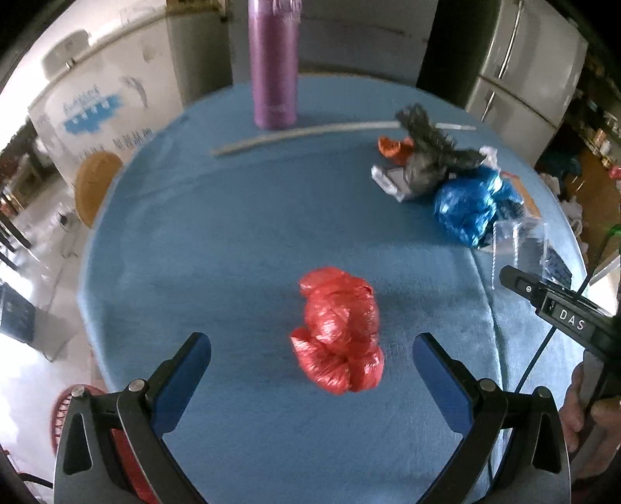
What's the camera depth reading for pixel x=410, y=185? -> about 22.1 cm
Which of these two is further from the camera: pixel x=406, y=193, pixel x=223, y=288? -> pixel x=406, y=193
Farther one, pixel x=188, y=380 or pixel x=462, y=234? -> pixel x=462, y=234
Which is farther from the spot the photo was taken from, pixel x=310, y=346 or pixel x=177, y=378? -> pixel x=310, y=346
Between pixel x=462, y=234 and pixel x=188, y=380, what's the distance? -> about 24.6 cm
